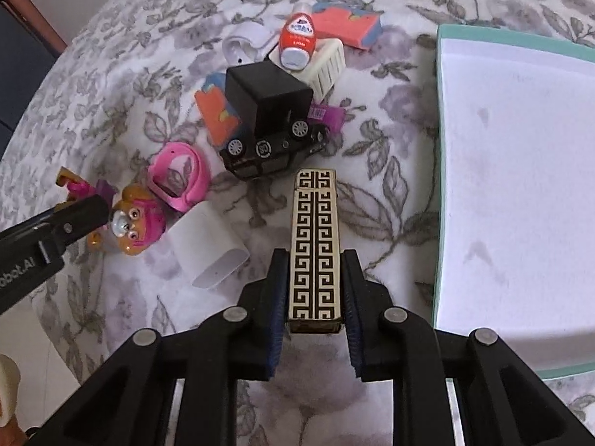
Q: To place the patterned bar at the pink watch, which direction across the image would it travel, left or right?
A. right
B. left
A: B. left
Q: Does the patterned bar have a width below 1.2 in?
A. Yes
B. No
A: A. Yes
Q: Choose down or up: on screen, which way is the pink watch from the black box at (268,98)?
A. up
B. down
A: B. down
Q: In the frame, which way do you look from the patterned bar to find the black box at (268,98): down or up?
A. up
B. down
A: A. up
